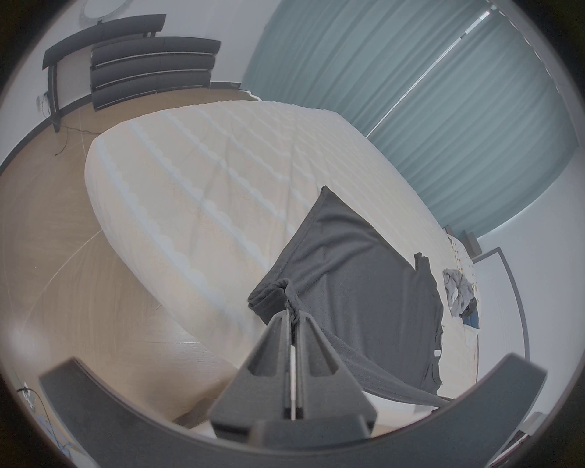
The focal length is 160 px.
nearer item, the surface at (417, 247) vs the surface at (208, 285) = the surface at (208, 285)
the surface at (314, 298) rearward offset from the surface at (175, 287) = 6.9 centimeters
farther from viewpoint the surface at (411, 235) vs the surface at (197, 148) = the surface at (411, 235)
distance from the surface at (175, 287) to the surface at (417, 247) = 71.8 centimeters
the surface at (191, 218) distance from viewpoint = 18.4 centimeters
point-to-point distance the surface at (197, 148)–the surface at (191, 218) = 15.1 centimeters
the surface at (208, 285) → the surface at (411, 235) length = 66.9 centimeters
